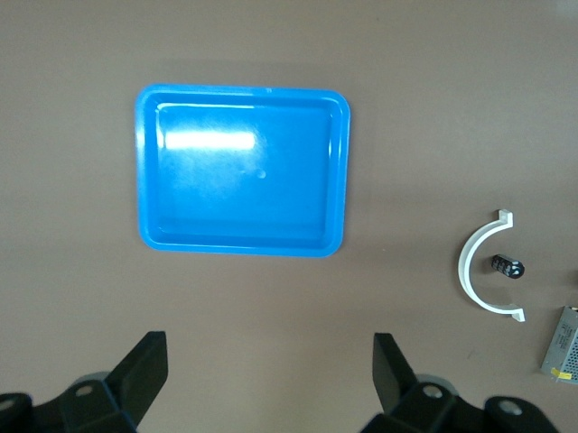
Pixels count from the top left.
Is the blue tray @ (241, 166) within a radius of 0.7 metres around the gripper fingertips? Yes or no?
yes
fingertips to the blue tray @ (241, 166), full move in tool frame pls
left 0.074 metres / up 0.114 metres / forward 0.426 metres
